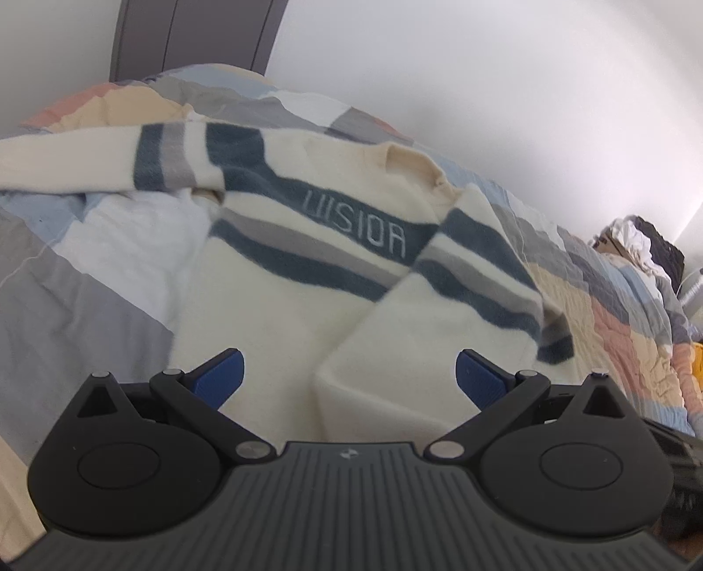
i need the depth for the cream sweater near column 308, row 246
Approx. 31.1 cm.
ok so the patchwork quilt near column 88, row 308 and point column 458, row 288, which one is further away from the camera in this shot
Point column 458, row 288.
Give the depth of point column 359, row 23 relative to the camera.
Approx. 90.3 cm.
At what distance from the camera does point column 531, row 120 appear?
Approx. 97.0 cm.
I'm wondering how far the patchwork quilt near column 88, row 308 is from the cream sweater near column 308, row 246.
Approx. 20.8 cm.
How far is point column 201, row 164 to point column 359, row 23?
Approx. 97.1 cm.
